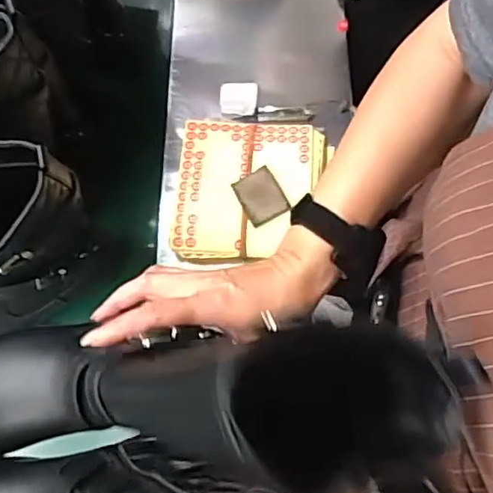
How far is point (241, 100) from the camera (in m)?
0.749
